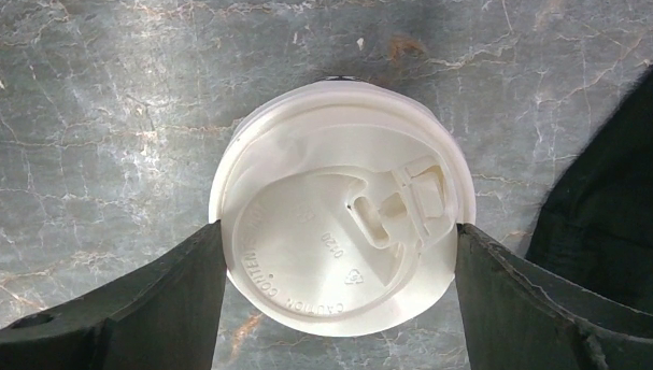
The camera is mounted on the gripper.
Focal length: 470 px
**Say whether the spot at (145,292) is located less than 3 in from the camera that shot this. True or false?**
false

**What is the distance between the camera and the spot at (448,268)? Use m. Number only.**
0.149

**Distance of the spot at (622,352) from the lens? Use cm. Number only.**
5.6

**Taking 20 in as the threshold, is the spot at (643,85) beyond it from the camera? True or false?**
false

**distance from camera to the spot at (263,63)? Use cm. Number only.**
24.2

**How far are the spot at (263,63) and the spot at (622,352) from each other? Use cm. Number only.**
21.5

